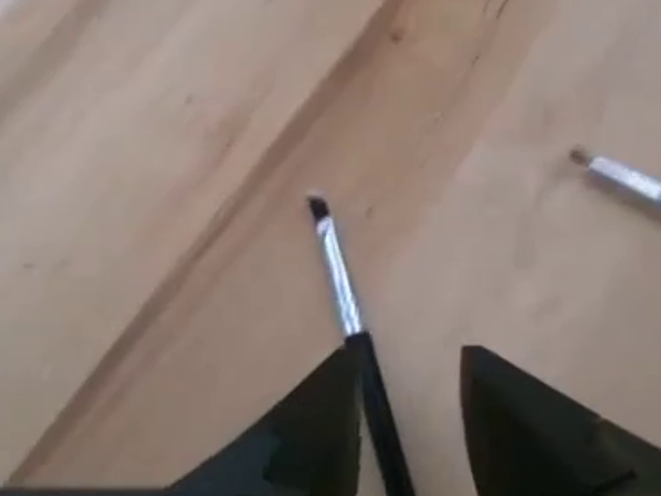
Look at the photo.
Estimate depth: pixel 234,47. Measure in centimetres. Around 18 cm.
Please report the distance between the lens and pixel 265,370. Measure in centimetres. Maybe 14 cm.
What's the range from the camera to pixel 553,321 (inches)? 6 in.
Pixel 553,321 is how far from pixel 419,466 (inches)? Around 2 in, point to point.
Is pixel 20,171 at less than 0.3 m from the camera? Yep
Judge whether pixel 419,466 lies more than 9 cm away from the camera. Yep
